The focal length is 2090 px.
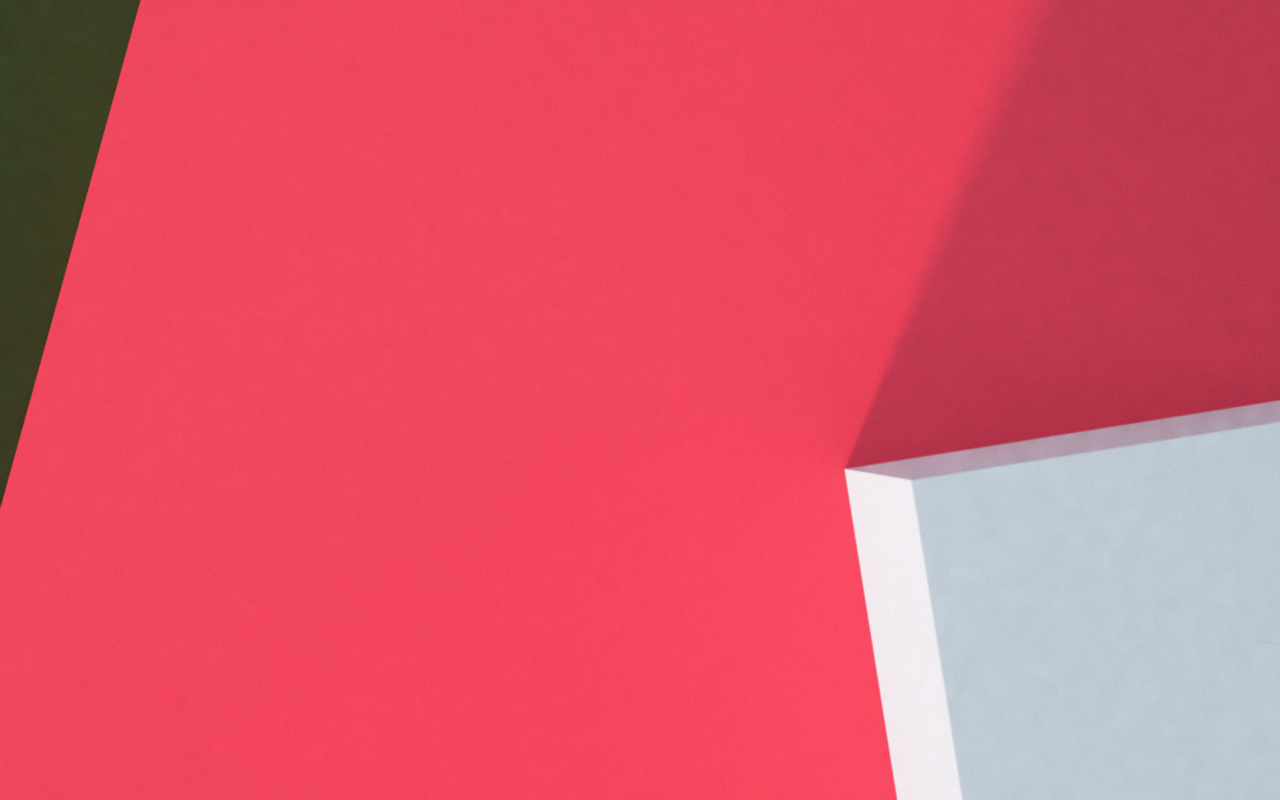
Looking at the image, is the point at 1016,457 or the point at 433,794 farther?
the point at 433,794

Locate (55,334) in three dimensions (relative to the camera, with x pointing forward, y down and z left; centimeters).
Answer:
(19.2, -0.6, 5.4)

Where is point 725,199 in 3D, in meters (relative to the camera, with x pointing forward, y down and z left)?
(0.192, -0.018, -0.008)

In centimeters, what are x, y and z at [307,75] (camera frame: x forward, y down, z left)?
(19.2, -3.0, 3.1)

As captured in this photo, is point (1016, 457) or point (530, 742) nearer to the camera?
point (1016, 457)

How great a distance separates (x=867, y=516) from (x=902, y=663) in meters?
0.015

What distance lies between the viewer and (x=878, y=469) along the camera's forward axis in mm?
177

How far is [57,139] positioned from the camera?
0.412m

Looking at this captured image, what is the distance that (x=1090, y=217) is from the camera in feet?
0.630

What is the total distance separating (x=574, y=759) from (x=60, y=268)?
0.256m

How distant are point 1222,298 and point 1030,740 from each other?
0.063 metres

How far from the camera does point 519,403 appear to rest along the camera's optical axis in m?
0.192

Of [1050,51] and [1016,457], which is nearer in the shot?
[1016,457]

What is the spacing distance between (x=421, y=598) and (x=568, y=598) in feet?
0.044

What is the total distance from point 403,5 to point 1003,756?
3.56 inches

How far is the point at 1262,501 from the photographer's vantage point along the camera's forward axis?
145 millimetres

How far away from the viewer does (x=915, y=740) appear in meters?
0.168

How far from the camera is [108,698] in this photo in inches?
7.53

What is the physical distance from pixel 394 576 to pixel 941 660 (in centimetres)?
6.4

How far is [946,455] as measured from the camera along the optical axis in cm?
18.5

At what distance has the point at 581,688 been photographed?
0.628 feet
